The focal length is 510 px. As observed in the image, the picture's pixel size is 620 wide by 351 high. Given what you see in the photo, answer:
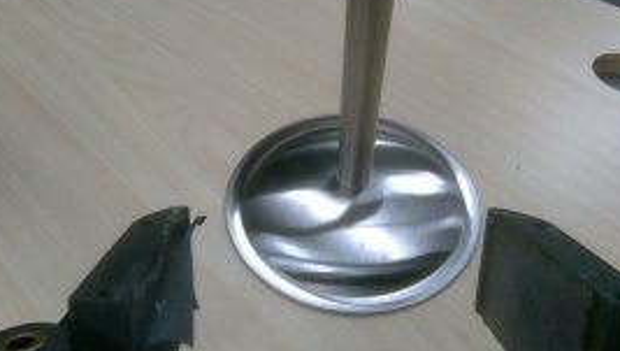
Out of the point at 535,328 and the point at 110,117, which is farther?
the point at 110,117

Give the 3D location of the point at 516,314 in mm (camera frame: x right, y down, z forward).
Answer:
(36, 24, 88)

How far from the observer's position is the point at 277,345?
0.242 metres

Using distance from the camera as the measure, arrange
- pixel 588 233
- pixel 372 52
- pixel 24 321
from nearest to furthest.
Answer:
pixel 372 52 < pixel 24 321 < pixel 588 233

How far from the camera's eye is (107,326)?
0.065 metres

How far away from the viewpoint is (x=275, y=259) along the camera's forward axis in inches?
10.59

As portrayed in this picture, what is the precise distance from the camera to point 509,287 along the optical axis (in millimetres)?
91

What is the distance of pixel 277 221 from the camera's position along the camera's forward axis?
0.284m

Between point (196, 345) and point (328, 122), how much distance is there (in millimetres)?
168

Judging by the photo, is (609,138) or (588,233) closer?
(588,233)

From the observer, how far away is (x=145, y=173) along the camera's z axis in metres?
0.313

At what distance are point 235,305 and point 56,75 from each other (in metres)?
0.242

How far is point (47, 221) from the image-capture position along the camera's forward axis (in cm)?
28.8

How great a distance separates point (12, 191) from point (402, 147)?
24.4cm

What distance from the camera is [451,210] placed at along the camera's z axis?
0.291 m

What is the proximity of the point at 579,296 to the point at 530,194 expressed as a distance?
0.251 m

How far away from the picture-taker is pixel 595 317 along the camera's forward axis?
0.070 m

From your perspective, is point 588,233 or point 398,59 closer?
point 588,233

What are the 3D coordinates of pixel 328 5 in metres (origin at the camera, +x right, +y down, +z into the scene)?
(0.015, -0.143, 0.439)

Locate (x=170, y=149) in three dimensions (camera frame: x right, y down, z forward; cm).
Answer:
(-9.1, -1.6, 32.7)

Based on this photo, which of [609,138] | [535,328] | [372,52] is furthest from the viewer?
[609,138]

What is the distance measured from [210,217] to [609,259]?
0.222m

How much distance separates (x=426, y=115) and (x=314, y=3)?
0.158 meters
